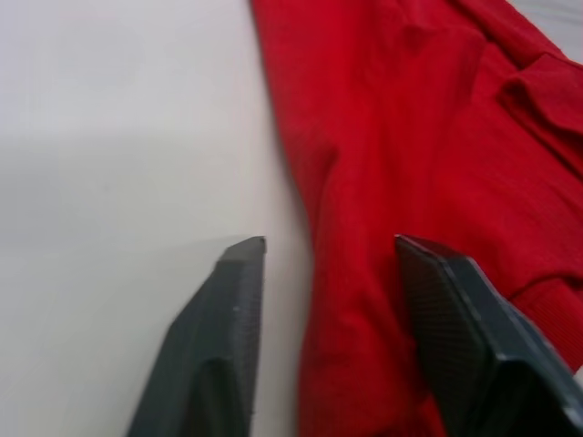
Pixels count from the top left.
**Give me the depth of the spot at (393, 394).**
7.5 centimetres

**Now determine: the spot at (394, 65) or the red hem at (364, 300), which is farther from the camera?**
The spot at (394, 65)

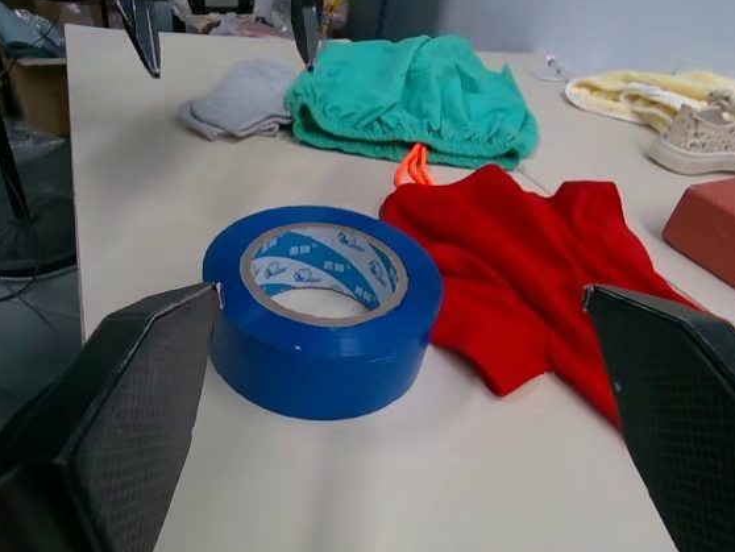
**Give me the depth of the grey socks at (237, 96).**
51.5 centimetres

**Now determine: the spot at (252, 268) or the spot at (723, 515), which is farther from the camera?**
The spot at (252, 268)

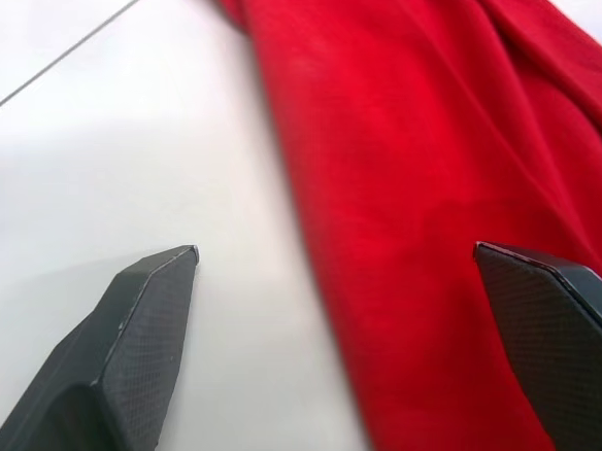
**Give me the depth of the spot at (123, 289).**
6.9 centimetres

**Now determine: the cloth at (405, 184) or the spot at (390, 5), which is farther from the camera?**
The spot at (390, 5)

